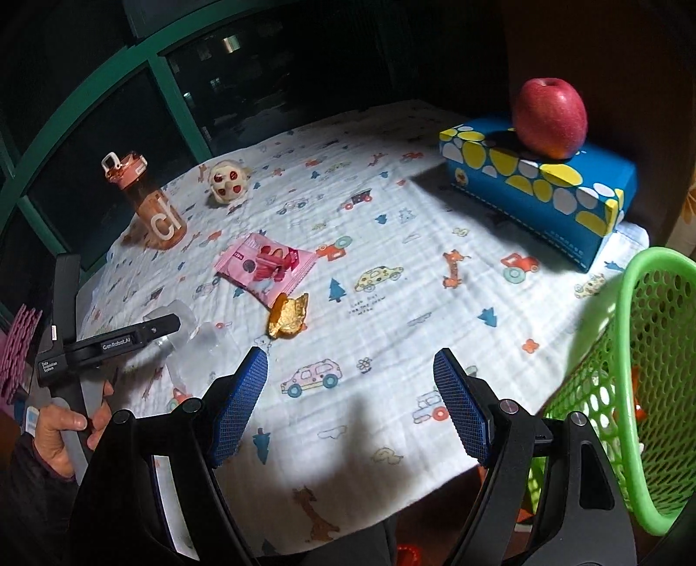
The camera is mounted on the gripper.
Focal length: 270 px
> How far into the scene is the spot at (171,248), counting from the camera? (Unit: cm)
That's 45.0 cm.
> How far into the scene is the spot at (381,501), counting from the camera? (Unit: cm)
That's 13.2 cm.
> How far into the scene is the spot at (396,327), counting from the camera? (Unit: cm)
That's 22.6 cm.
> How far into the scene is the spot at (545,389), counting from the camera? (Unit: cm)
That's 14.5 cm.
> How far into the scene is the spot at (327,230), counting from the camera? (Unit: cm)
That's 33.9 cm.
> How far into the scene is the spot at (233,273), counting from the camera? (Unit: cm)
That's 31.5 cm.
